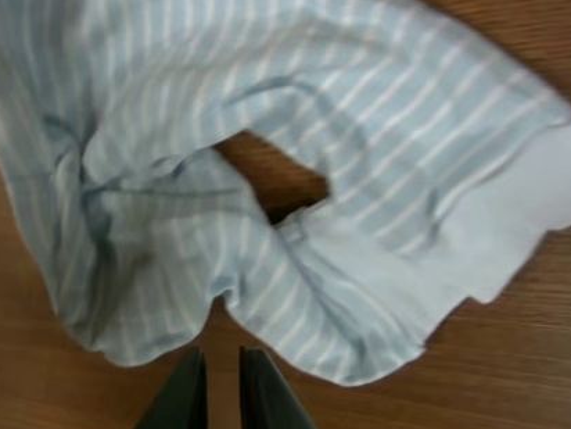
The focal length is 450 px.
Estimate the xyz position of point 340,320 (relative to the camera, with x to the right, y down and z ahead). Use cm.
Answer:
(2.4, 4.7, 20.6)

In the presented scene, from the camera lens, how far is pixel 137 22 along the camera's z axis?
192 mm

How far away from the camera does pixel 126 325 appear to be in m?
0.189

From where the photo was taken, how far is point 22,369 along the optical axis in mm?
292

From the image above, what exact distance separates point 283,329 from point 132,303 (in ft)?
0.219

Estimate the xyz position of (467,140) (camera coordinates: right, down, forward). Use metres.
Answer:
(0.065, -0.027, 0.169)

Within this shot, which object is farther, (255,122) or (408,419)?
(408,419)

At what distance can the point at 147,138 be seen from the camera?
0.204 meters

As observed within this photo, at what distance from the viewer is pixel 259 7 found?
177 mm

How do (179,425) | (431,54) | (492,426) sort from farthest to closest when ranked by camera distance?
(492,426)
(431,54)
(179,425)

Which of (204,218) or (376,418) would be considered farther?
(376,418)

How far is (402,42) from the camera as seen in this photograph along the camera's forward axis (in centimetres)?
16.0

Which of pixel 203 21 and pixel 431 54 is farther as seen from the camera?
pixel 203 21

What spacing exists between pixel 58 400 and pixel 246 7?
275mm

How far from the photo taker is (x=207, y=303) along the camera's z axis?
0.626 feet

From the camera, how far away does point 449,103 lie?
0.166 meters

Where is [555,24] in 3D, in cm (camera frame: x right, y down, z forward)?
(8.9, -6.3, 15.8)

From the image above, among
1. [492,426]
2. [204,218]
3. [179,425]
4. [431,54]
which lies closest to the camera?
[179,425]

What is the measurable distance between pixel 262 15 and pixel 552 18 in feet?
0.330

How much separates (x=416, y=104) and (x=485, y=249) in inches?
2.33

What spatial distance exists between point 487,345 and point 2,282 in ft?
0.900

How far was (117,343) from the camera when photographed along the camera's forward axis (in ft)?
0.619

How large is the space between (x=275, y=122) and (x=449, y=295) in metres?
0.099
